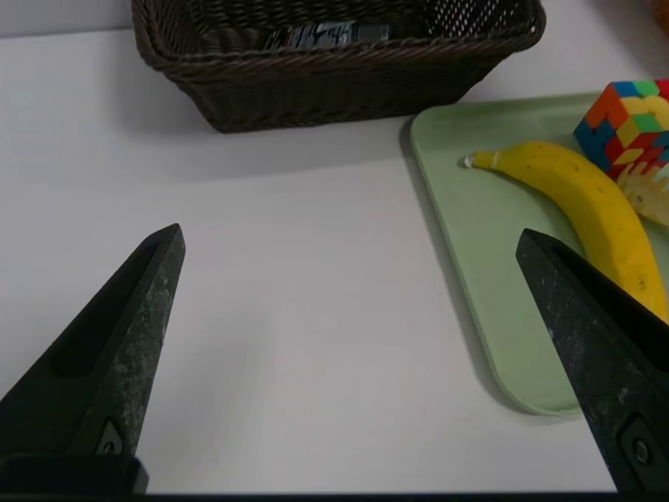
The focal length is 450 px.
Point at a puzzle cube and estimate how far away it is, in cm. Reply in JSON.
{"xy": [641, 124], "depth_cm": 33.5}
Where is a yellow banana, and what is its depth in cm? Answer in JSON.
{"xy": [539, 162], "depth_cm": 34.9}
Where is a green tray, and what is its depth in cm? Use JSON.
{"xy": [486, 206], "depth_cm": 36.0}
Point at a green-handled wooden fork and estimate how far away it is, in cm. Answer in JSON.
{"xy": [651, 199], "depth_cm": 35.5}
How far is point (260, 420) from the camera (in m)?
0.277
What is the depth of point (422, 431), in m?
0.277
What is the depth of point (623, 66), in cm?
45.7
